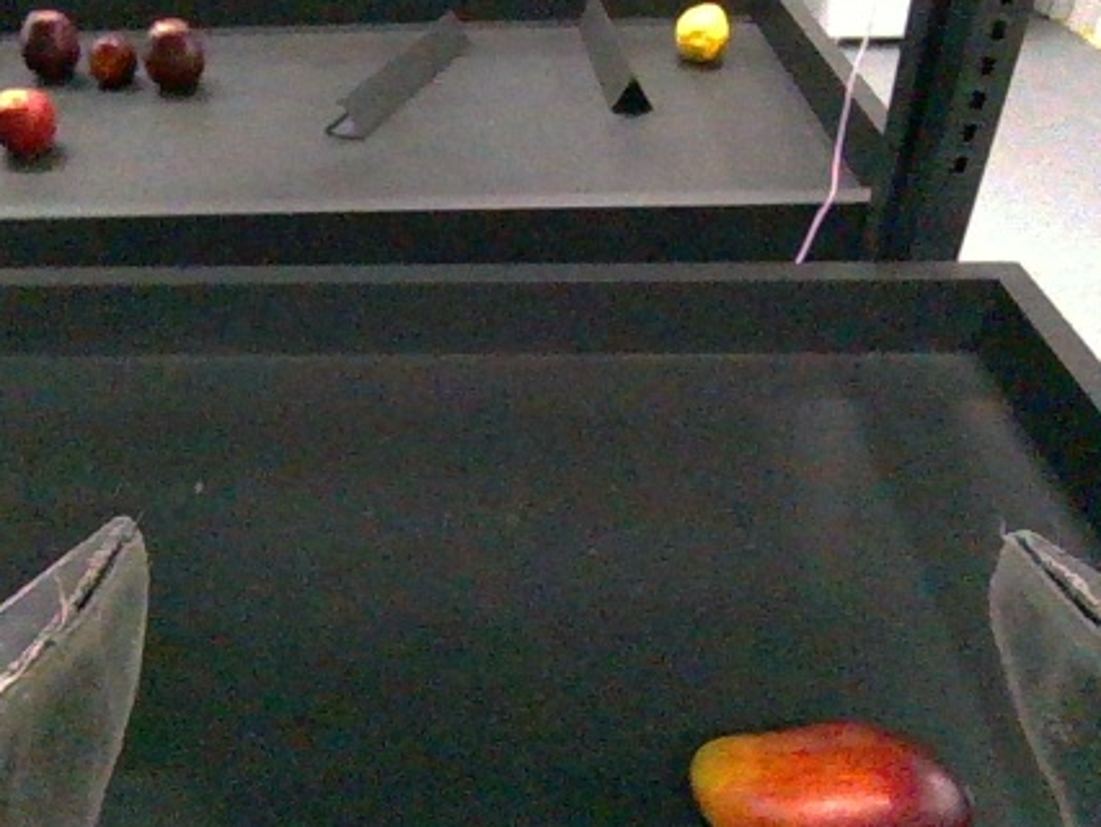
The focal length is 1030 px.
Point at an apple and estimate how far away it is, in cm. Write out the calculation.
Position in the image: (21, 115)
Edges: (20, 89), (20, 156)
Size in pixels = 156 - 89 = 67 px
Real size ≈ 7.6 cm
Distance from the camera = focal length · real size / size in pixels = 1030 · 7.6 / 67 = 116.8 cm
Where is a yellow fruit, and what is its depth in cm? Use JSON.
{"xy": [704, 24], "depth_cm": 137.2}
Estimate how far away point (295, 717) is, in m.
0.553
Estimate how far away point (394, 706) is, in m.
0.558
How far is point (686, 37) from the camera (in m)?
1.384
